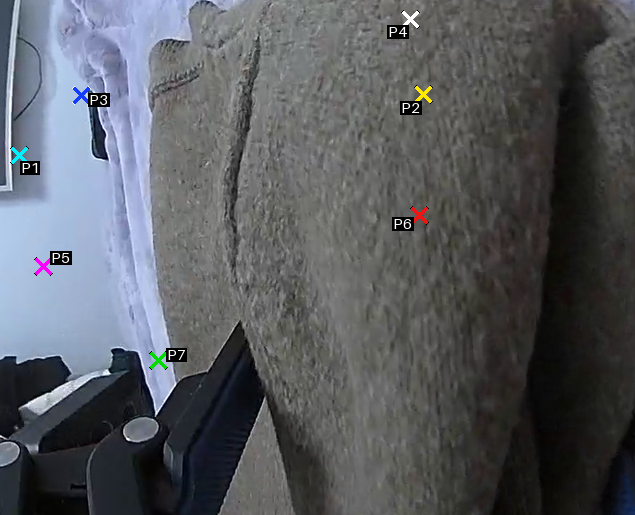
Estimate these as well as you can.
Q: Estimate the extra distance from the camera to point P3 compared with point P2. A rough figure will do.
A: Around 149 cm deeper.
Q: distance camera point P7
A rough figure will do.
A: 66 cm from the camera.
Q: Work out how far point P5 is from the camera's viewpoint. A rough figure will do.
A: 154 cm, roughly.
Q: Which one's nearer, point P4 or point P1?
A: Point P4, it seems.
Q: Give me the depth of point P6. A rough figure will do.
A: Approximately 6 cm.
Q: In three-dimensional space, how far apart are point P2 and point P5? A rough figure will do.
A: My estimate is 176 cm.
